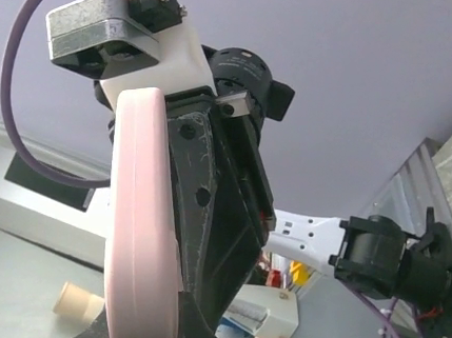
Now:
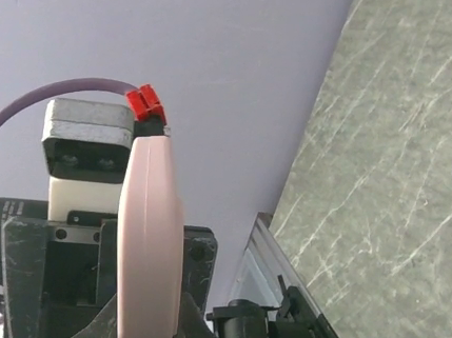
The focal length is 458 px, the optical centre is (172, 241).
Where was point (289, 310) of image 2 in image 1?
[428, 245]
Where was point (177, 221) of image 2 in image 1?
moved
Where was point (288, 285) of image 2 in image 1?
[436, 220]
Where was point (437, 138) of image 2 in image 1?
out of view
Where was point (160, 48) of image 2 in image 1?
out of view
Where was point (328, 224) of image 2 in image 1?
out of view
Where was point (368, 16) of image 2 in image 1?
out of view
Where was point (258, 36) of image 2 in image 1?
out of view
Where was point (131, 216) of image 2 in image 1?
moved
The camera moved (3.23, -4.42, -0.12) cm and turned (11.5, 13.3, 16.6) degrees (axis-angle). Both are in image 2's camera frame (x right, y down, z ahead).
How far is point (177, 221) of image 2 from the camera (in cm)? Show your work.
Match in image 1: it moved, so can't triangulate
Estimated depth ~ 9.7 cm
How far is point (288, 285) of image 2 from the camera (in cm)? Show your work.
Match in image 1: (436, 220)
Lens distortion: small
With the camera's turn undone = (436, 220) rotated by (-11.5, -13.3, -16.6) degrees = (307, 256)
Shift in y = 256 - 285 = -29 px
Pixels from centre = 256 - 241 = 15 px
Depth = (focal length * move down - pixels from centre * move ahead) / shift = (458 * (-4.42) - 15 * (-0.12)) / (-29) = (-2024.36 - (-1.8)) / (-29) = -2022.56 / (-29) = 69.7 cm
